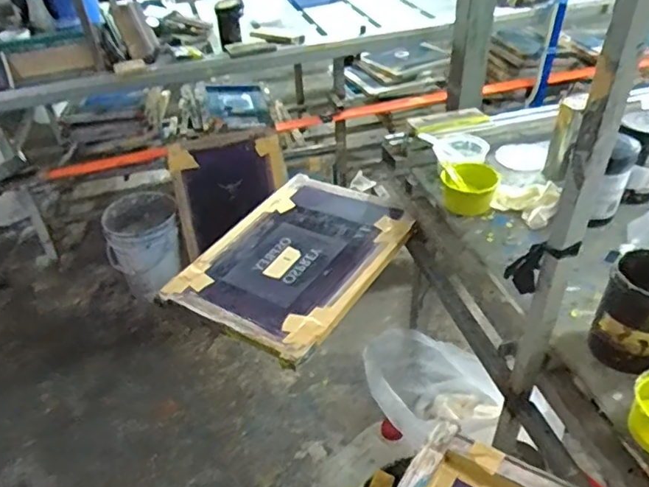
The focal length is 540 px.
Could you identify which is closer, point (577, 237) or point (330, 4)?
point (577, 237)

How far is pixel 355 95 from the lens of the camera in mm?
2856

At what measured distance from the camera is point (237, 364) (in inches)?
80.94

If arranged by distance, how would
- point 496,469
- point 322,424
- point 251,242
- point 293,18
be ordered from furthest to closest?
point 293,18 > point 322,424 > point 251,242 > point 496,469

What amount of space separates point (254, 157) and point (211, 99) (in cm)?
81.1

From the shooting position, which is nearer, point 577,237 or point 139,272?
point 577,237

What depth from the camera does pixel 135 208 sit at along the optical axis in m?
2.39

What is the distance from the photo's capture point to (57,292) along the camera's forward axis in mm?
2579

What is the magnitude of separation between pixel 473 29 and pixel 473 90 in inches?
8.78

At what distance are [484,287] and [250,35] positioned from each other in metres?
1.49

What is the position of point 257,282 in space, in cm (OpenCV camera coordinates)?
(-15.7, 9.2, 126.2)

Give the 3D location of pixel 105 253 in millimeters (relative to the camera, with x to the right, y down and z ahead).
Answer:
(-1021, 48, 2482)

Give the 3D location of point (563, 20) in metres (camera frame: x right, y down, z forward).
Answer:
(0.945, -0.882, 2.270)

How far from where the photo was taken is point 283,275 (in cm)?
126.1

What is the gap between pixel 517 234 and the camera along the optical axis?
1137mm

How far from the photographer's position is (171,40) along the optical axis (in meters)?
2.20

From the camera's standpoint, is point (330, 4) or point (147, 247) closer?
point (147, 247)

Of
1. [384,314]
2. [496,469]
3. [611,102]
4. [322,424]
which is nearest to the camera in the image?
[611,102]

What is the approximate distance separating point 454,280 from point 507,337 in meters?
0.17

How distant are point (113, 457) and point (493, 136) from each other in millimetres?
1565

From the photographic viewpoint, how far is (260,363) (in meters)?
2.04

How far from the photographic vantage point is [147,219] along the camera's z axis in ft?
7.92

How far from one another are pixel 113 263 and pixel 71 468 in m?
0.98
